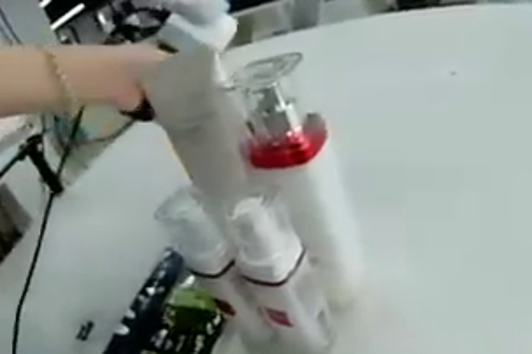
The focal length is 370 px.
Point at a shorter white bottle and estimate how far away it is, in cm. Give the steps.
Pixel: (276, 269)
Edge pixels: (251, 293), (309, 263)
Size in pixels = √((309 - 251)² + (293 - 263)²) = 65 px
Actual size ≈ 3.4 cm
Depth = focal length × actual size / size in pixels = 370 × 3.4 / 65 = 19.4 cm
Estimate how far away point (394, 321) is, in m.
0.234
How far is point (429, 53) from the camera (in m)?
0.591
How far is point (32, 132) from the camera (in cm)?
63.6
